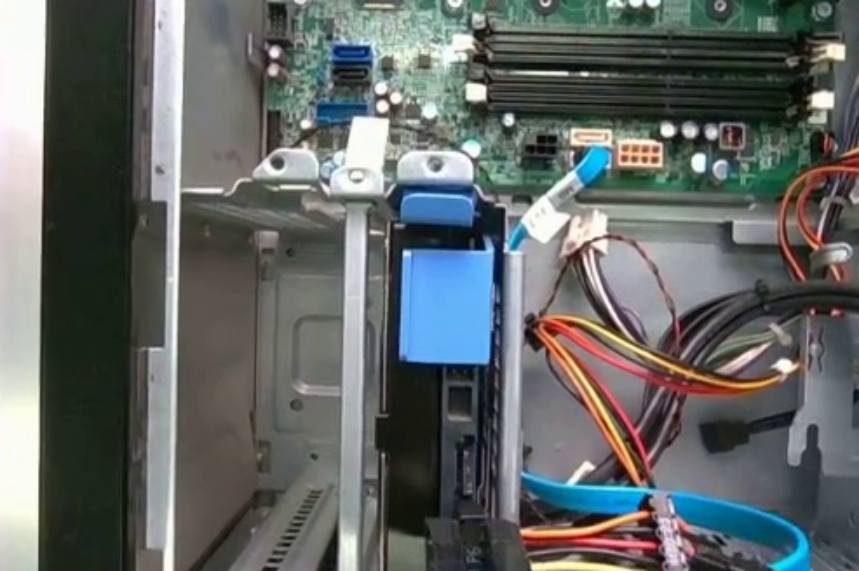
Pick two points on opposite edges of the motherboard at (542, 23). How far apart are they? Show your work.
Physical size ≈ 24.0 cm
Edges: (267, 20), (834, 28)
Size in pixels = √((834 − 267)² + (28 − 20)²) = 567 px
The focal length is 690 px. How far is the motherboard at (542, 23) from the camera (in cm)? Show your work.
Depth = focal length × physical size ÷ size in pixels = 690 × 24.0 ÷ 567 = 29.2 cm
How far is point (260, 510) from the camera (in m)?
0.280
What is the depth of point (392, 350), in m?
0.162
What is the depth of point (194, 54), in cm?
22.4
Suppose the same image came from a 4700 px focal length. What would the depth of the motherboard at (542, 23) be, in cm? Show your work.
Depth = focal length × physical size ÷ size in pixels = 4700 × 24.0 ÷ 567 = 198.9 cm
